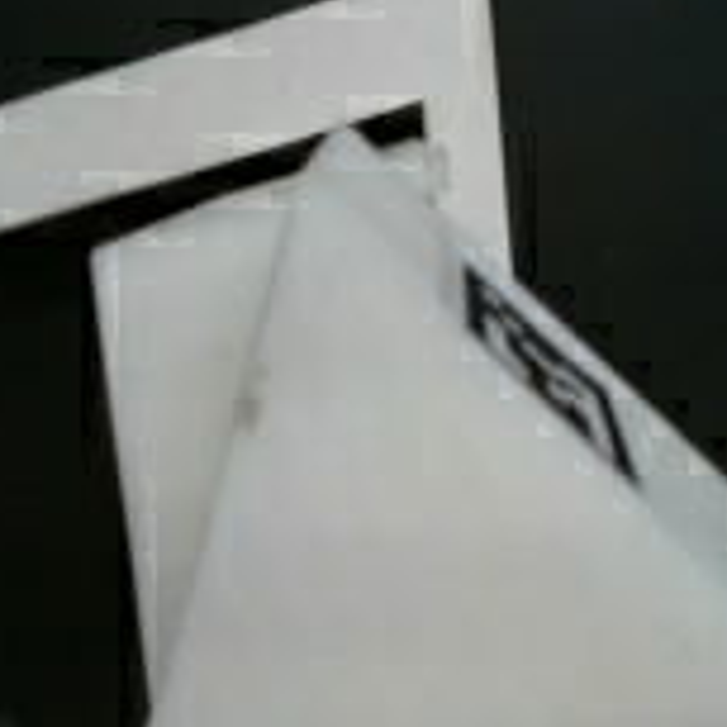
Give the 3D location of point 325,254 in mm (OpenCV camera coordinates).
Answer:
(-4, -7, 81)

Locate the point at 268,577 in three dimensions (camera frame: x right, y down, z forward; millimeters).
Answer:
(-11, 14, 86)

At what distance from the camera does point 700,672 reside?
0.08m

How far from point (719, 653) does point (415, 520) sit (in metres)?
0.03

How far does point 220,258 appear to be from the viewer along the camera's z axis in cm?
11.5

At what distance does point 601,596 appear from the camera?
3.26 inches

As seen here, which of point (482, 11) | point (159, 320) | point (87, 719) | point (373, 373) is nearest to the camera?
point (373, 373)

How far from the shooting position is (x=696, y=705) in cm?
8.2

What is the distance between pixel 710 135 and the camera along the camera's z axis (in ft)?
0.80

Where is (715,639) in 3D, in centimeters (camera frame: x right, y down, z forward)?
(3.8, 1.7, 8.1)

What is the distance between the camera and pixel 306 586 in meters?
0.09

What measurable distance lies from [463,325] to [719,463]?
20.3cm

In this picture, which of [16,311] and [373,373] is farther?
[16,311]

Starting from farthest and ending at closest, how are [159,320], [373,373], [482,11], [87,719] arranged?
[87,719]
[482,11]
[159,320]
[373,373]

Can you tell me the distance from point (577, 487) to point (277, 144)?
15.3 centimetres

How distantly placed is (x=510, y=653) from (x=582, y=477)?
0.046 ft

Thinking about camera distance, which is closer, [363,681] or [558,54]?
[363,681]

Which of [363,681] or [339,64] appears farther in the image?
[339,64]

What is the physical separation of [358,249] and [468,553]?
2.3cm

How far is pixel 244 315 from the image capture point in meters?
0.12

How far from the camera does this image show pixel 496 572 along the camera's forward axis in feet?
0.28

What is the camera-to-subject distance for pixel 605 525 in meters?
0.08
